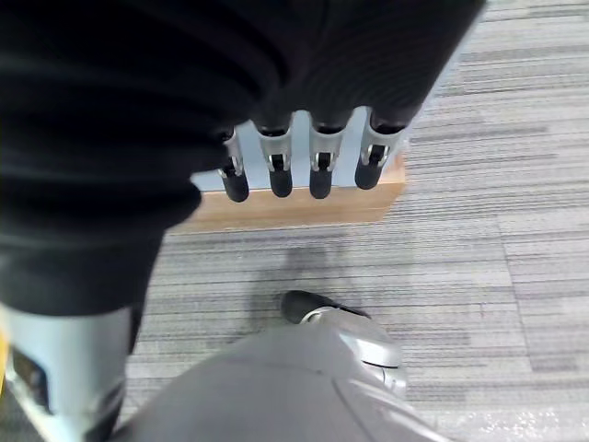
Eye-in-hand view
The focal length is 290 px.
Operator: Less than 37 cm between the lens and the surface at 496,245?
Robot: no
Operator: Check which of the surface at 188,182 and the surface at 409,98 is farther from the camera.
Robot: the surface at 409,98
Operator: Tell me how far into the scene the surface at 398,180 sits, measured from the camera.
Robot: 45.2 cm
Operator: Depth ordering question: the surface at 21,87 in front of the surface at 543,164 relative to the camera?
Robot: yes
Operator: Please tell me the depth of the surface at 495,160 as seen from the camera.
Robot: 66.2 cm
